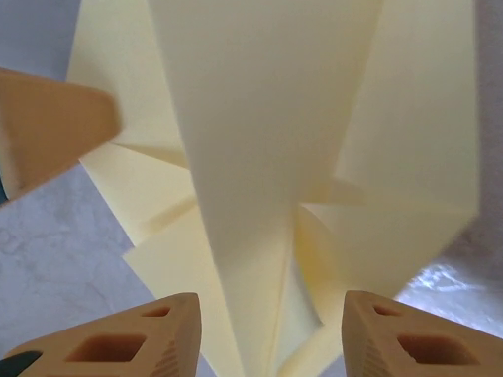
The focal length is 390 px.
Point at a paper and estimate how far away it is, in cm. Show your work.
Pixel: (302, 64)
Opposite edges: (88, 170), (475, 170)
Size in pixels = 475 - 88 = 387 px
True size ≈ 12.6 cm
Depth = focal length × true size / size in pixels = 390 × 12.6 / 387 = 12.7 cm
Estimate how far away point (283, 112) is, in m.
0.119
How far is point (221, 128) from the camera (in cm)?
12.3
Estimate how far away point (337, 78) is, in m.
0.116
